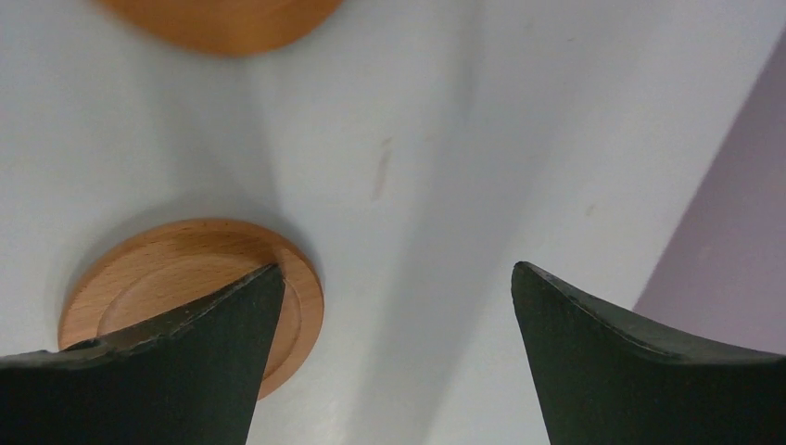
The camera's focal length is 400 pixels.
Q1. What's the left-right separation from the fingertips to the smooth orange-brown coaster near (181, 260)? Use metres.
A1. 0.072 left

